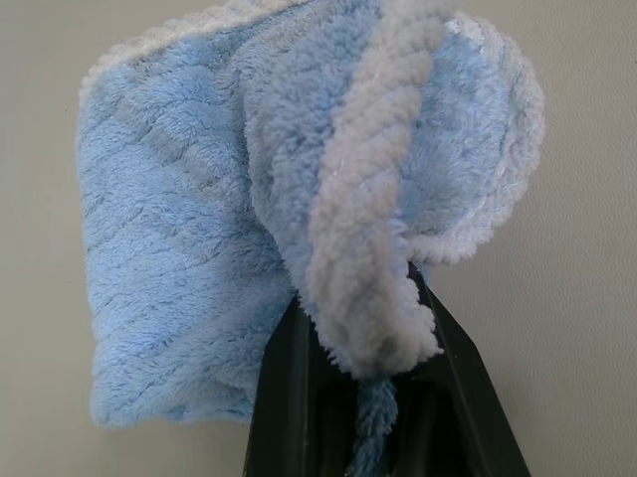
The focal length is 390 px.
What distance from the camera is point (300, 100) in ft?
0.22

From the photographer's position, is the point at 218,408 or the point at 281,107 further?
the point at 218,408

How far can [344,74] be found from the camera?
0.212 ft

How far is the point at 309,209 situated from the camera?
61 millimetres

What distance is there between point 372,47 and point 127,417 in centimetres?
9.5

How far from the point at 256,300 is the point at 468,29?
0.07 metres

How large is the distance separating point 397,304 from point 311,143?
0.094ft

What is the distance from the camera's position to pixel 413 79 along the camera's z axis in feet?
0.20

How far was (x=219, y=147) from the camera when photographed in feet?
0.32

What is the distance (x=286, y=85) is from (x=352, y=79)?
1.2cm

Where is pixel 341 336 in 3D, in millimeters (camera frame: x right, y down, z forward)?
(4, 15, 61)

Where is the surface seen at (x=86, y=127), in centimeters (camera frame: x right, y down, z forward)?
(-6.2, -3.0, 10.6)

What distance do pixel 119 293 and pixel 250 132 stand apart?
0.05m

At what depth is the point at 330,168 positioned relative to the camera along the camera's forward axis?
59mm

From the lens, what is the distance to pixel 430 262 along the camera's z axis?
0.270 ft

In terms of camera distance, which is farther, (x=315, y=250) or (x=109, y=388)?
(x=109, y=388)

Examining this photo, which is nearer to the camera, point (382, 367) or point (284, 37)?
point (382, 367)

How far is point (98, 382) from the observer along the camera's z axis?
0.308ft

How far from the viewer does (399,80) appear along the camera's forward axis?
0.198ft

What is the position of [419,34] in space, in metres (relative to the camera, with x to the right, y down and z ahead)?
(0.017, -0.034, 0.064)

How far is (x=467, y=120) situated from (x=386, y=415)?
0.200ft
